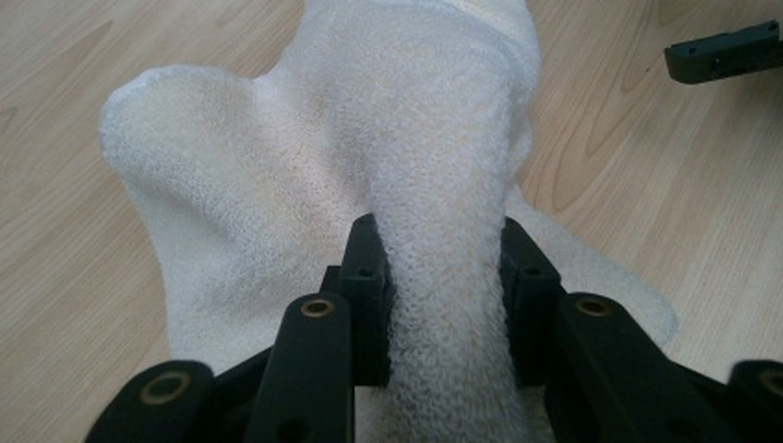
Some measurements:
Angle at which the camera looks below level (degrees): 73
